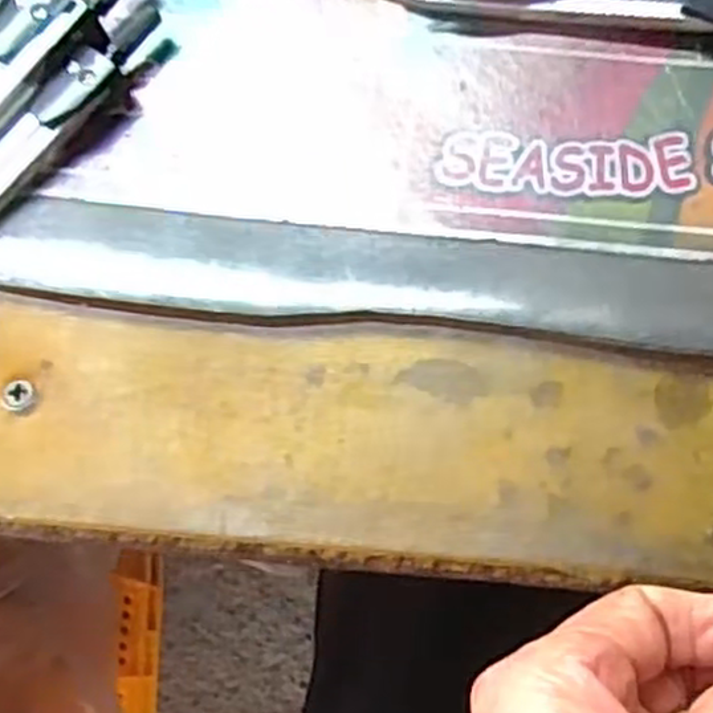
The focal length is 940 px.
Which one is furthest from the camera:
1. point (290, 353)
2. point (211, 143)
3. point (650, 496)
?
point (211, 143)

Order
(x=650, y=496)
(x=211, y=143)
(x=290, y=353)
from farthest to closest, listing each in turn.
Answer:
(x=211, y=143)
(x=290, y=353)
(x=650, y=496)

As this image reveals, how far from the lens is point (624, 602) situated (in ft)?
0.67

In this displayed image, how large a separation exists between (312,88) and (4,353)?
0.11m

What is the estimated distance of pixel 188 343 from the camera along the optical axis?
0.792 ft

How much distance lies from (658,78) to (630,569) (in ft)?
0.41

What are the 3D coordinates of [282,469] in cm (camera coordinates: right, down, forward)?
(-1.7, 2.8, 22.8)

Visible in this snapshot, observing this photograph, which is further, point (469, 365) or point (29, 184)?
point (29, 184)

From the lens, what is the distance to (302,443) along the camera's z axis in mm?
230

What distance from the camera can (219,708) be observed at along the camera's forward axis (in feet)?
2.72

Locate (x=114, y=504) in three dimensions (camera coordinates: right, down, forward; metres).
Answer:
(-0.057, 0.036, 0.228)

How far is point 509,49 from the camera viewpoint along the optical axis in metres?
0.26

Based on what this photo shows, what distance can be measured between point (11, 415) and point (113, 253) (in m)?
0.05

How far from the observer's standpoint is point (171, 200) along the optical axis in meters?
0.25

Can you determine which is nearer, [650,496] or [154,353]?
[650,496]

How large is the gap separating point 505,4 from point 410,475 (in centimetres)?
12.5

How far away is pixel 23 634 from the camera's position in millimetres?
534

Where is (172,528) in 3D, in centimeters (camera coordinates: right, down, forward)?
(-4.3, 4.2, 22.5)

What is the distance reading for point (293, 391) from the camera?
23.5cm

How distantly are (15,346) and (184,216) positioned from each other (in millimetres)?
53

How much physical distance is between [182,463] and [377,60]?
12.0 cm

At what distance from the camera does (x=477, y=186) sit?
9.74 inches
